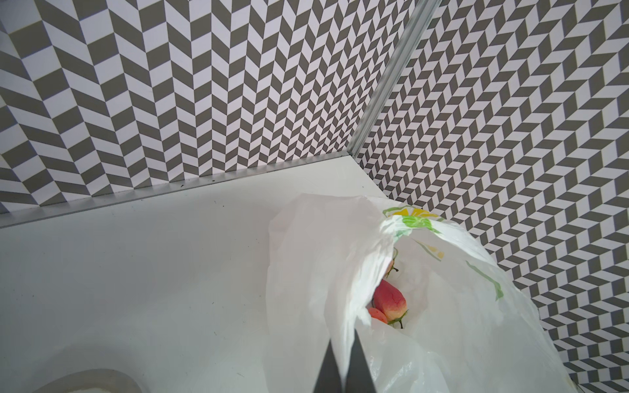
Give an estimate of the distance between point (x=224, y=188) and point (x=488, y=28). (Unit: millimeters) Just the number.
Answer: 602
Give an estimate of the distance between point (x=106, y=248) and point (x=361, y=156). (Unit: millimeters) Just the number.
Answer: 624
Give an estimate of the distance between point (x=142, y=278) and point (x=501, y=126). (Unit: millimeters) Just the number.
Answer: 693
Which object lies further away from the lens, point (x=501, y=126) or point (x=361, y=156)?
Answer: point (x=361, y=156)
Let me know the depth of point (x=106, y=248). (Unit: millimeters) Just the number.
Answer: 296
